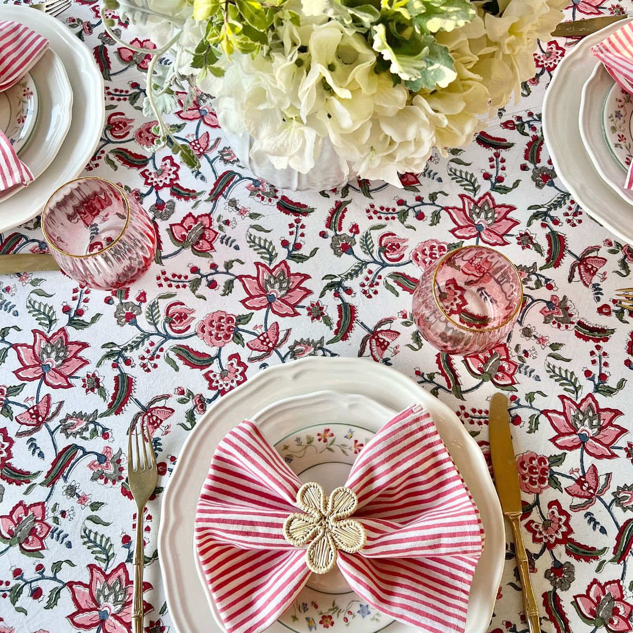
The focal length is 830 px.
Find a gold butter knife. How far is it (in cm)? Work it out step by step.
Pixel: (585, 26)
Opposite edges: (552, 34), (627, 16)
Apparent size = sqrt((627 - 552)^2 + (34 - 16)^2) = 77 px
True size ≈ 7.5 cm
Distance = focal length * true size / apparent size = 830 * 7.5 / 77 = 80.8 cm
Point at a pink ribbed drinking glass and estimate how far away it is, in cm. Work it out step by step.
Pixel: (98, 233)
Opposite edges: (53, 193), (144, 272)
Apparent size = sqrt((144 - 53)^2 + (272 - 193)^2) = 121 px
True size ≈ 10.1 cm
Distance = focal length * true size / apparent size = 830 * 10.1 / 121 = 69.3 cm
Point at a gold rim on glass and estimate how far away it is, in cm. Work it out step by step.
Pixel: (456, 322)
Opposite edges: (439, 260), (513, 317)
Apparent size = sqrt((513 - 439)^2 + (317 - 260)^2) = 93 px
True size ≈ 7.6 cm
Distance = focal length * true size / apparent size = 830 * 7.6 / 93 = 67.8 cm
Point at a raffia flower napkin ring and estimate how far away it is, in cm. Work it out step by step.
Pixel: (325, 526)
Opposite edges: (319, 483), (327, 572)
Apparent size = sqrt((327 - 319)^2 + (572 - 483)^2) = 89 px
True size ≈ 6.3 cm
Distance = focal length * true size / apparent size = 830 * 6.3 / 89 = 58.8 cm
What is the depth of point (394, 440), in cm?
61.7
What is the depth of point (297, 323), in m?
0.71
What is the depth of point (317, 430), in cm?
65.2
